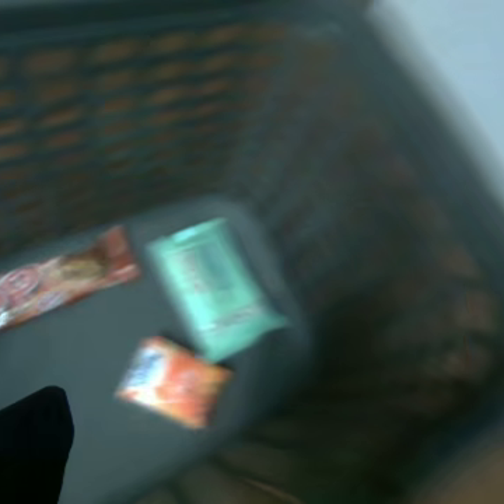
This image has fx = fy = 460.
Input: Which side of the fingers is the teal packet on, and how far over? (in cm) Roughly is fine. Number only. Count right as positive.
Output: -6
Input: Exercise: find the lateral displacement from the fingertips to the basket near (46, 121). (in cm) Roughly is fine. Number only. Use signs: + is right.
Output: -15
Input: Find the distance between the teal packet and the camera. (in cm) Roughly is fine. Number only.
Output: 42
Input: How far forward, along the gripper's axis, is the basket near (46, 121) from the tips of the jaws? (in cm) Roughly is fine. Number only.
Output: 23
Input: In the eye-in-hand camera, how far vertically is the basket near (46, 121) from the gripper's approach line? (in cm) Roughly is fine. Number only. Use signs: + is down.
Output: -2
